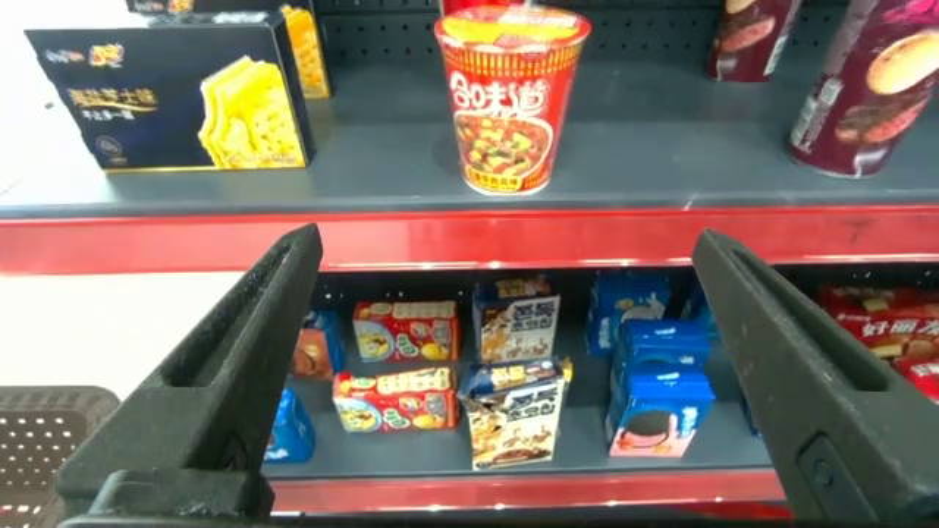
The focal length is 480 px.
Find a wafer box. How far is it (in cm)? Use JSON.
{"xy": [181, 93], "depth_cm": 30.8}
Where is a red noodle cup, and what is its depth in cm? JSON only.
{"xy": [509, 44], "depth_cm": 25.0}
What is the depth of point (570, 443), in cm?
58.3
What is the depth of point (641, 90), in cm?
45.1
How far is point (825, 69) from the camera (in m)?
0.32
